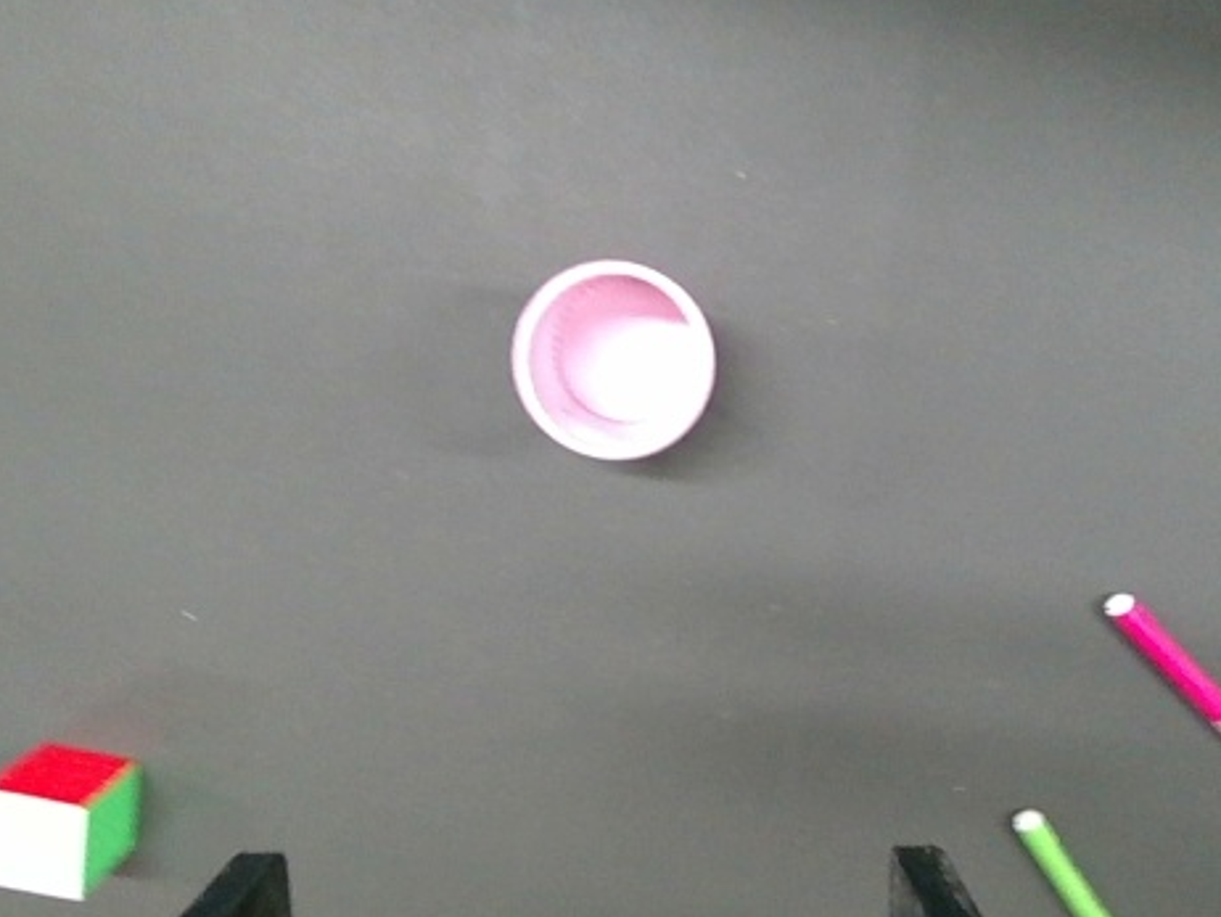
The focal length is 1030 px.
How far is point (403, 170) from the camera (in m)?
0.55
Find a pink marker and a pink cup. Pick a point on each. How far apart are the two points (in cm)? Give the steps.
Pink marker: pixel (1121, 609), depth ≈ 57.7 cm
Pink cup: pixel (611, 358), depth ≈ 54.7 cm
Offset in the image plane ≈ 31.8 cm
Depth offset = 57.7 − 54.7 = 3.0 cm
Straight-line distance = √(offset in the image plane² + depth offset²) = √(31.8² + 3.0²) = 31.9 cm
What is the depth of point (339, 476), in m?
0.58
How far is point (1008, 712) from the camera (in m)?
0.60
